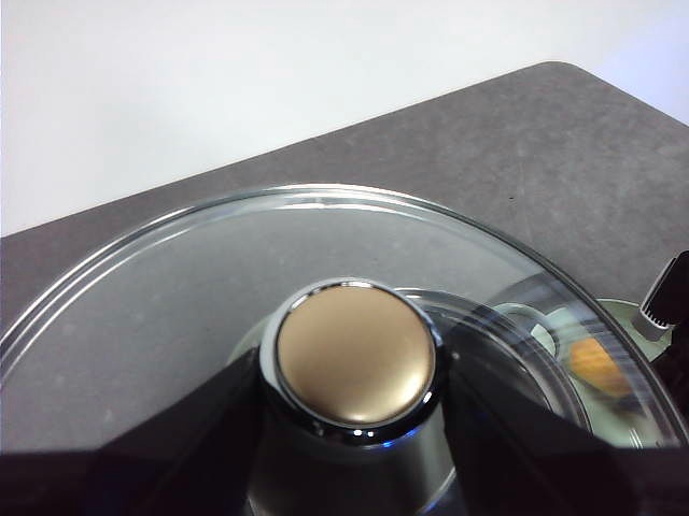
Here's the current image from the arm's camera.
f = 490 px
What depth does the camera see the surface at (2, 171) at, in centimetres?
Its depth is about 62.8 cm.

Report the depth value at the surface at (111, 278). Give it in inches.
About 7.3 in.

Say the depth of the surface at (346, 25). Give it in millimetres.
The depth is 750 mm.

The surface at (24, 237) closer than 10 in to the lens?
No.

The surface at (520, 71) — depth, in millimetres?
Approximately 1017 mm.

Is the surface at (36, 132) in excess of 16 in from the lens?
Yes.

